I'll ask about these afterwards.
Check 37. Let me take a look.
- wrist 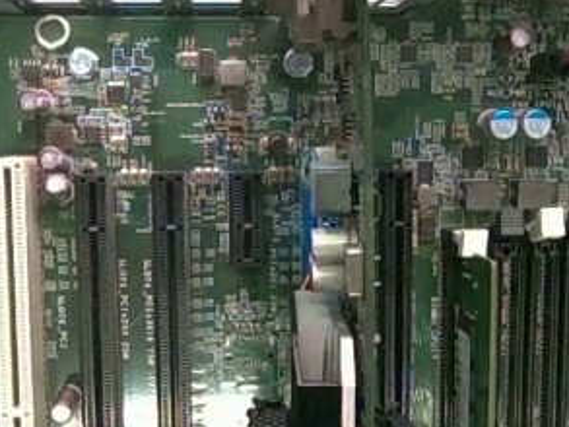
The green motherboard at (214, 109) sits 21.0 cm from the camera.
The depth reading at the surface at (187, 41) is 20.7 cm.
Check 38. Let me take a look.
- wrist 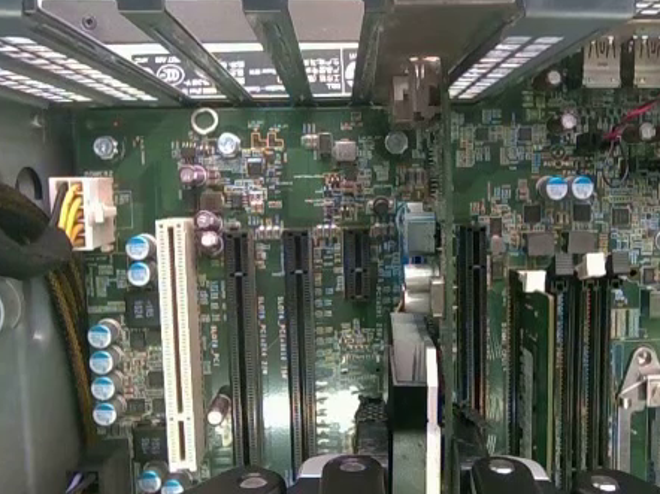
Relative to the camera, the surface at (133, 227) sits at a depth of 21.1 cm.
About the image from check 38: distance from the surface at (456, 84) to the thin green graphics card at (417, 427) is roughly 9.3 cm
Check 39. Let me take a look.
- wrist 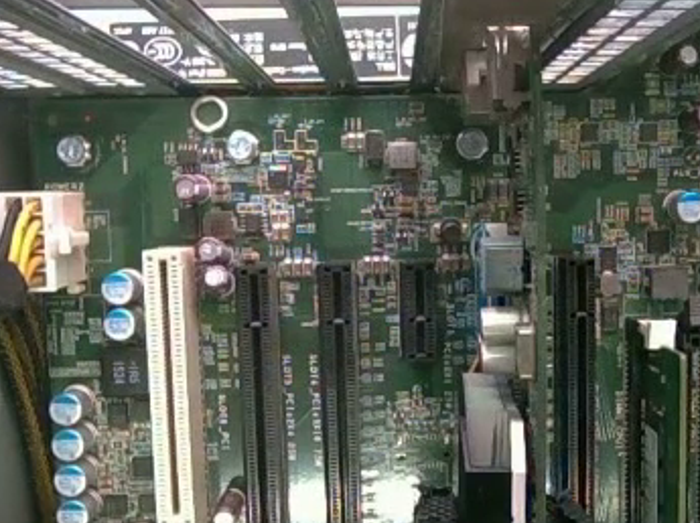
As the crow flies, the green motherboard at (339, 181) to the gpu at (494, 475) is 10.4 cm.
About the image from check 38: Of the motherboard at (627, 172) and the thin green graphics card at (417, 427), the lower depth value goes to the thin green graphics card.
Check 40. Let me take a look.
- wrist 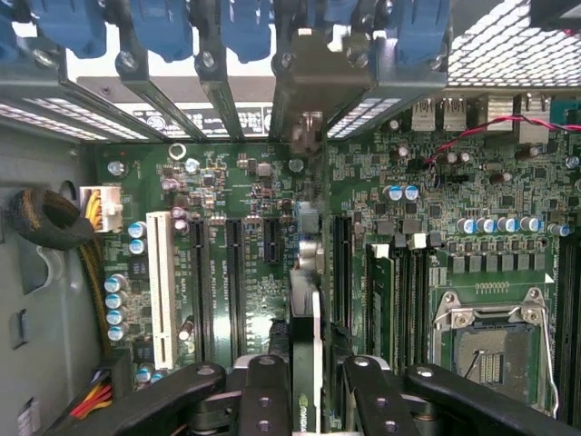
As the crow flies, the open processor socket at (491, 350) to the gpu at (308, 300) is 16.0 cm.
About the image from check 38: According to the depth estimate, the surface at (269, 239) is 21.1 cm from the camera.
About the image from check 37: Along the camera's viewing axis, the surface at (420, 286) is 21.8 cm out.
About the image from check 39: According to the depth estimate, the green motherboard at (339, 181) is 20.7 cm from the camera.
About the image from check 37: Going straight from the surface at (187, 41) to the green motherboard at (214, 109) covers 2.0 cm.
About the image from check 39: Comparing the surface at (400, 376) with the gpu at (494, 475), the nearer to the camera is the gpu at (494, 475).
